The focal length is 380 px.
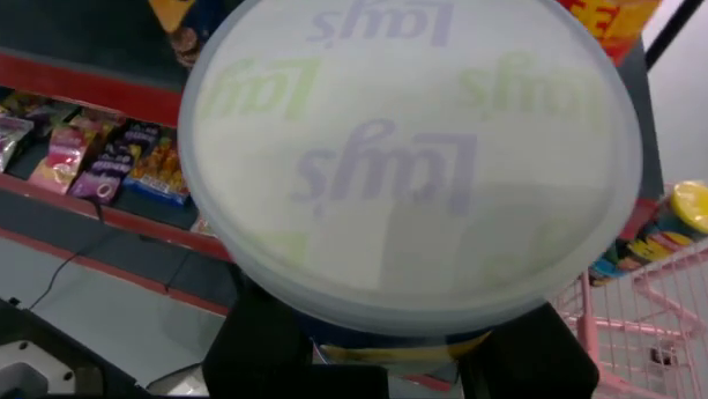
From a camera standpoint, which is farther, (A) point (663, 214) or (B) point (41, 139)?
(B) point (41, 139)

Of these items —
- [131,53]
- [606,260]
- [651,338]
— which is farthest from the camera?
[651,338]

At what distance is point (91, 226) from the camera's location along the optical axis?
1.24 metres

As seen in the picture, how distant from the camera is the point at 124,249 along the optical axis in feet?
3.93

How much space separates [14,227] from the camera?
1252 mm

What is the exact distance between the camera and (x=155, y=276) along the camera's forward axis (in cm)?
114.9

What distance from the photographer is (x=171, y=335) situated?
1.11 meters

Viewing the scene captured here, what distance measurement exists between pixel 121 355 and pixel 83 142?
0.63m

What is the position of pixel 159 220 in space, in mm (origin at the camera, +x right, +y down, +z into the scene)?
(-407, 44, 793)

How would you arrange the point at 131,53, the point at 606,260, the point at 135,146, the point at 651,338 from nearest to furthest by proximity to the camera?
1. the point at 131,53
2. the point at 606,260
3. the point at 135,146
4. the point at 651,338

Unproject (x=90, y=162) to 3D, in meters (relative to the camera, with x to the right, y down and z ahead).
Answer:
(-0.613, -0.086, 0.877)

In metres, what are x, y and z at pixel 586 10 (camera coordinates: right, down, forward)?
(0.145, -0.118, 0.242)

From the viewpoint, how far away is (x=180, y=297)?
1.13 metres

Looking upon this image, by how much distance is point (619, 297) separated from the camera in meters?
1.15

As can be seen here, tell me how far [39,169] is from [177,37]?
0.77m

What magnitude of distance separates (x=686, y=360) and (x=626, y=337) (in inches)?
5.94

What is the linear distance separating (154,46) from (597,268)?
67.9cm

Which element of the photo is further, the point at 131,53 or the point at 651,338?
the point at 651,338

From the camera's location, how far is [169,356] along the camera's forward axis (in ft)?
3.56

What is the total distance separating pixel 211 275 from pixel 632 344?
122.4 cm

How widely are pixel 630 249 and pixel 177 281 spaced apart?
1.11 m

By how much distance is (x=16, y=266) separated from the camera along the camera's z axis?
1.24m

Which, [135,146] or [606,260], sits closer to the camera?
[606,260]
